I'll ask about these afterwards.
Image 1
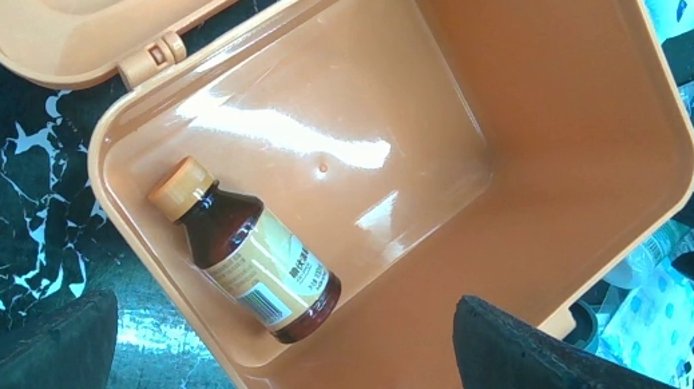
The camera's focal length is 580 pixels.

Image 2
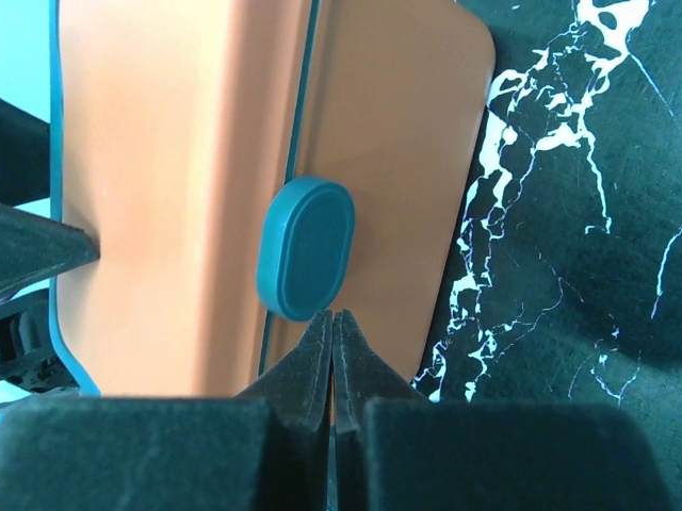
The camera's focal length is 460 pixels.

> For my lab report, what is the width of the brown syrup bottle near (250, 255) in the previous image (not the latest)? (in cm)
4.1
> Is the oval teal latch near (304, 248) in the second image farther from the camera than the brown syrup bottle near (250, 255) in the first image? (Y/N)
N
